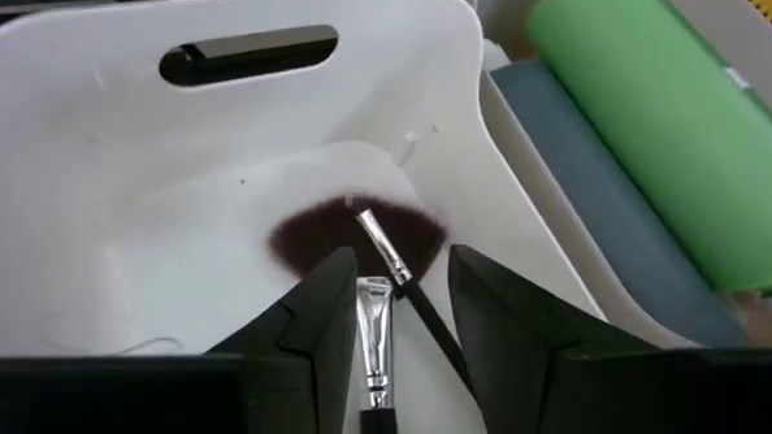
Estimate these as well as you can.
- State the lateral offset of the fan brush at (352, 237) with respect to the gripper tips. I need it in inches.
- Left: 0.7 inches.
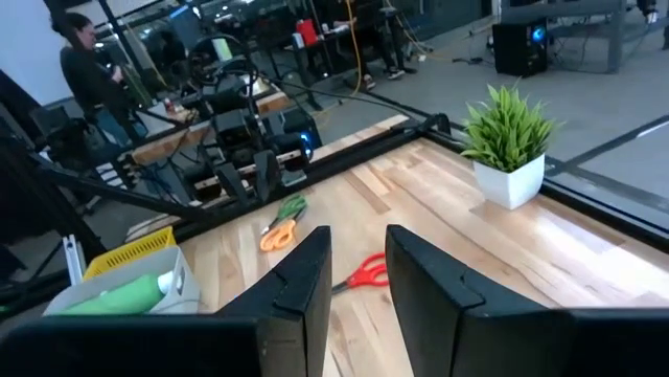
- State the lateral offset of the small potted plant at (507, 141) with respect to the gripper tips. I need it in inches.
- Right: 8.6 inches.
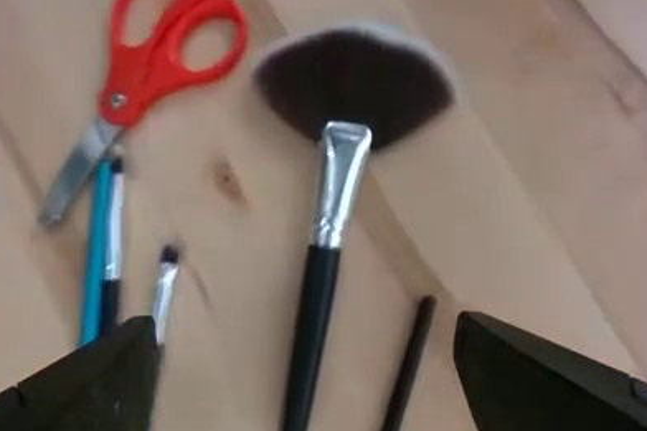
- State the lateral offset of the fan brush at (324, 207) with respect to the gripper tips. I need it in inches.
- Right: 0.4 inches.
